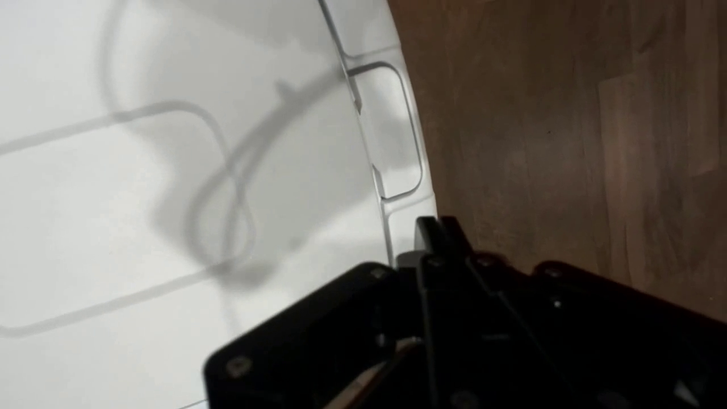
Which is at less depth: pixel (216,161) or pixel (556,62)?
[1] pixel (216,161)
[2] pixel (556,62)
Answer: 1
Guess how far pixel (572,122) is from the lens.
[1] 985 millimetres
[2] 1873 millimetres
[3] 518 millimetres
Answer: 1
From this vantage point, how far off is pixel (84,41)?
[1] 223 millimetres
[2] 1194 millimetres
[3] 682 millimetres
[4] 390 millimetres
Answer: 1
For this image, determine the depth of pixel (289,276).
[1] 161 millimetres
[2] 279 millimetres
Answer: 2
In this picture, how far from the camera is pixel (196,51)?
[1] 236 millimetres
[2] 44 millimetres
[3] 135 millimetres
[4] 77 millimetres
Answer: 1
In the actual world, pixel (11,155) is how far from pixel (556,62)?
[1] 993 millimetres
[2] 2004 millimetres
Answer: 1
